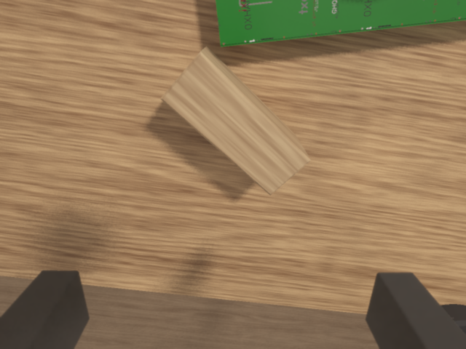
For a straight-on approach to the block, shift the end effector 0.4 cm to the right and 2.6 cm up.
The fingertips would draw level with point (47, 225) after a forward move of 14.0 cm.
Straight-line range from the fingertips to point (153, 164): 14.9 cm.
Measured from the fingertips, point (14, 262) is 24.7 cm away.
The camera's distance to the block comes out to 15.8 cm.
